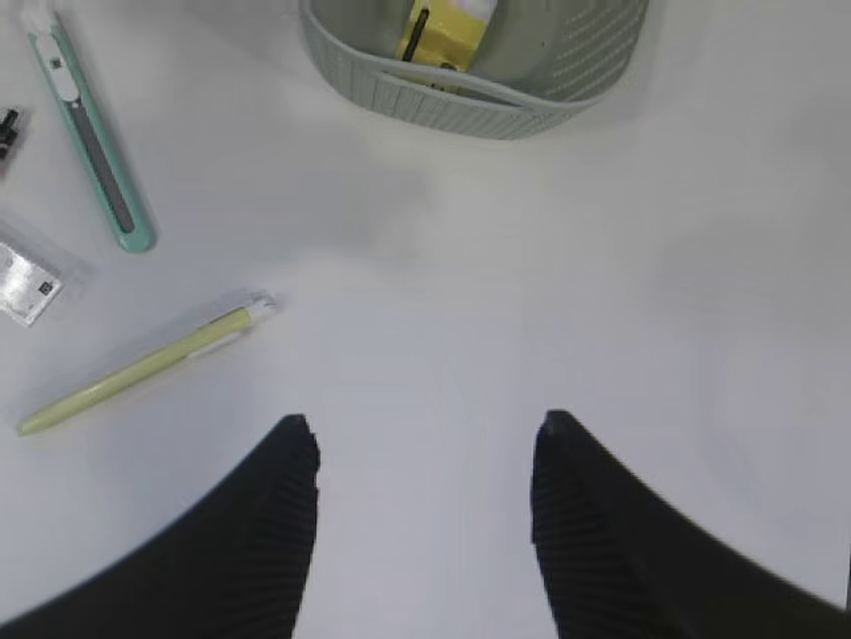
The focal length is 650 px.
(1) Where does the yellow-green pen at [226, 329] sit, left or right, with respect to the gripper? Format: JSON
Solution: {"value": "left"}
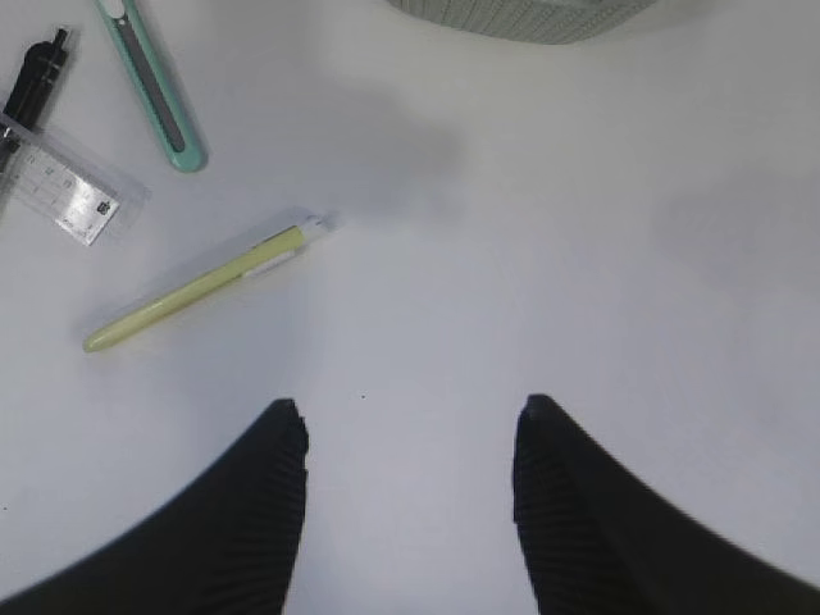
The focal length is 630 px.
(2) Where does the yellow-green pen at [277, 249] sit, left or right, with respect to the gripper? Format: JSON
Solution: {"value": "left"}
